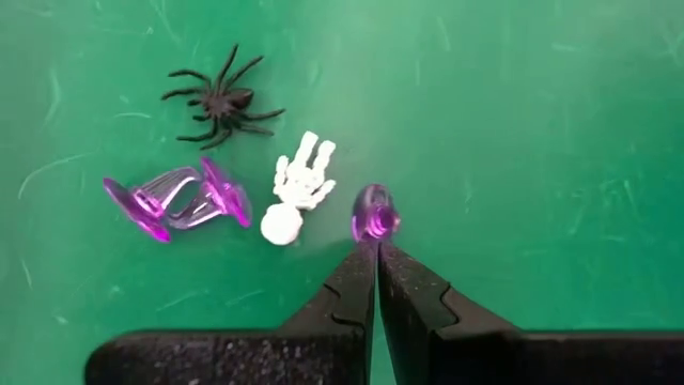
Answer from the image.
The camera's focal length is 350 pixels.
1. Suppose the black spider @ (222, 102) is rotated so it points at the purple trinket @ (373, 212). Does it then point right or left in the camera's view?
right
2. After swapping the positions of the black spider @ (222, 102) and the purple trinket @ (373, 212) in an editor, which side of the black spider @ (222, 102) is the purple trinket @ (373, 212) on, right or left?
left
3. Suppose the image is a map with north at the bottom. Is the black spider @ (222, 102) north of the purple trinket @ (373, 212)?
no
